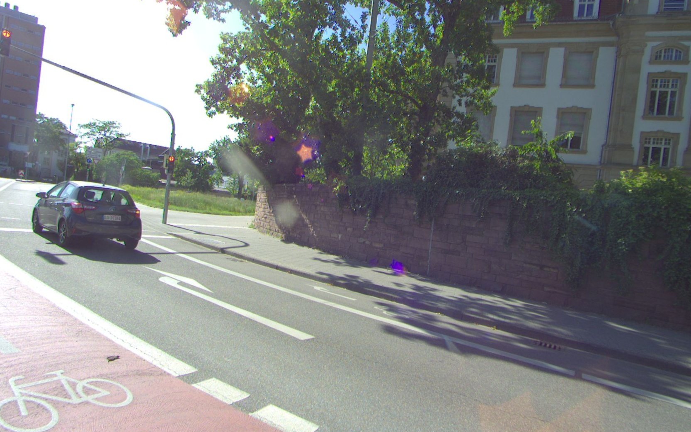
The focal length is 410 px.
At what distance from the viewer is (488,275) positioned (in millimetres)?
10486

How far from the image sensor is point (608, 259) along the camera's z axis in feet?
29.0

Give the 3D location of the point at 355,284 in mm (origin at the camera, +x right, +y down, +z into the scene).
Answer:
(217, 1515, 9381)

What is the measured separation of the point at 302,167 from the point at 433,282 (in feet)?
26.9

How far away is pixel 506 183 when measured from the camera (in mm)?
10808

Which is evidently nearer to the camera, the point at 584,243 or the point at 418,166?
the point at 584,243

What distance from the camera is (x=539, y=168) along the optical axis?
1091 cm

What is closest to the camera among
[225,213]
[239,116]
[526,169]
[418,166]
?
[526,169]

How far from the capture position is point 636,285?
28.6 feet

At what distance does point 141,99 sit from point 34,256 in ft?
38.4

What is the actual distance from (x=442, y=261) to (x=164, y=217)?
17.6 meters

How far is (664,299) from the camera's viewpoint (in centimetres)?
848

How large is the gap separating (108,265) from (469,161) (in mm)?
9078

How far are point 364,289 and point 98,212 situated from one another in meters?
6.37

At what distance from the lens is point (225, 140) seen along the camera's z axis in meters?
58.7

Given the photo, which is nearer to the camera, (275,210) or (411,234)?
(411,234)

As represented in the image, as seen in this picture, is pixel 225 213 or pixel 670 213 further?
pixel 225 213

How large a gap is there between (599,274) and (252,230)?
634 inches

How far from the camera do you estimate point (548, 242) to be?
380 inches

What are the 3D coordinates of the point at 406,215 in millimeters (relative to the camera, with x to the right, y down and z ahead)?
(1783, -18, 12197)

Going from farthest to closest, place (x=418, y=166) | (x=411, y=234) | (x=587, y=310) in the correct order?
(x=418, y=166), (x=411, y=234), (x=587, y=310)

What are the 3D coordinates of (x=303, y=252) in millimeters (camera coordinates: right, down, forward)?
(-1452, 1200, 13958)

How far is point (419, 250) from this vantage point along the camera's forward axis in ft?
38.7
